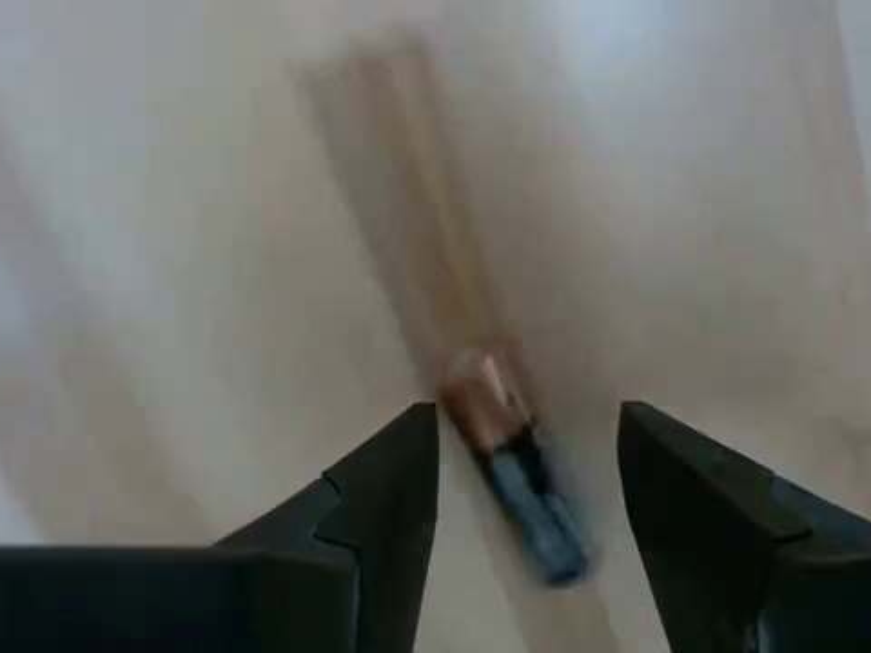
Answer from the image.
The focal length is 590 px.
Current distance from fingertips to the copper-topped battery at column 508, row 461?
The distance from the fingertips to the copper-topped battery at column 508, row 461 is 14 millimeters.
